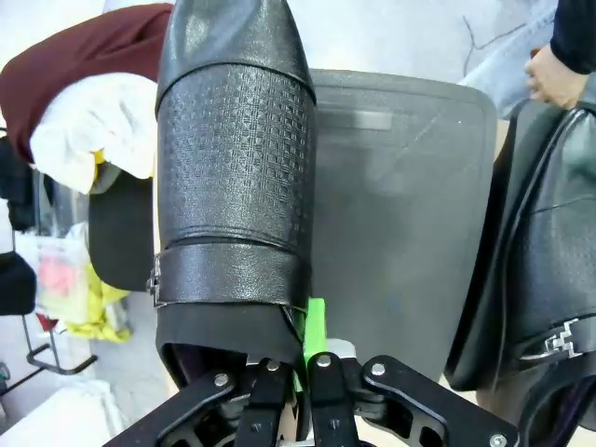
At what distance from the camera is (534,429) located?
17.7cm

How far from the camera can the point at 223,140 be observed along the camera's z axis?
0.121 metres

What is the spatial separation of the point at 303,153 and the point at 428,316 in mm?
173

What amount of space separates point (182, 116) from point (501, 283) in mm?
233

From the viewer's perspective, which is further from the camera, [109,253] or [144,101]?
[109,253]

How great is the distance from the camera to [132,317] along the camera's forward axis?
1325mm

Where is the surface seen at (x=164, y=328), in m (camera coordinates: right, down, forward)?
(-0.050, 0.037, 0.114)

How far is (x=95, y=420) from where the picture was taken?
122.2 cm

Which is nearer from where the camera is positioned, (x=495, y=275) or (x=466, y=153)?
(x=466, y=153)

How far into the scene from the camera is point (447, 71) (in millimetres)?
1020

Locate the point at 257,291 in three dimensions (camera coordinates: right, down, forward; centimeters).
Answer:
(-1.5, 2.2, 11.5)

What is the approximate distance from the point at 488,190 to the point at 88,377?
1868mm

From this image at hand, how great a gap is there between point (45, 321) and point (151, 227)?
3.148 feet

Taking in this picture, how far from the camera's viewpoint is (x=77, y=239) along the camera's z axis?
113.3 cm

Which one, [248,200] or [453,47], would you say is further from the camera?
[453,47]

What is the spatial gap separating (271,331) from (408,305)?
157 millimetres

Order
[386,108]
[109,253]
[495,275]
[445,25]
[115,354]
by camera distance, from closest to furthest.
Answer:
[386,108], [495,275], [109,253], [445,25], [115,354]

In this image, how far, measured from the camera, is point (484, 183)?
0.672ft

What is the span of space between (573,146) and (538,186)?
0.040 meters

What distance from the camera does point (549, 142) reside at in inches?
7.10

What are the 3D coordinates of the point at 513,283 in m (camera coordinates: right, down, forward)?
(0.150, 0.039, 0.203)

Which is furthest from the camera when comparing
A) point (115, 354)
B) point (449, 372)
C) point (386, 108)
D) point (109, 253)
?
point (115, 354)

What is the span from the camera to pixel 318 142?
20.3cm
